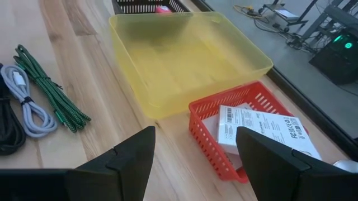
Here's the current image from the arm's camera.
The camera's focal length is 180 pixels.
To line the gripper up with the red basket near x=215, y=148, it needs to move 1.3 inches right.
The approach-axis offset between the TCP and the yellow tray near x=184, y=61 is 11.4 inches.
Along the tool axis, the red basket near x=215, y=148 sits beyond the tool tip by 3.5 inches.
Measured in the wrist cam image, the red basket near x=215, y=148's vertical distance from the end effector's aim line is 2.9 inches down.
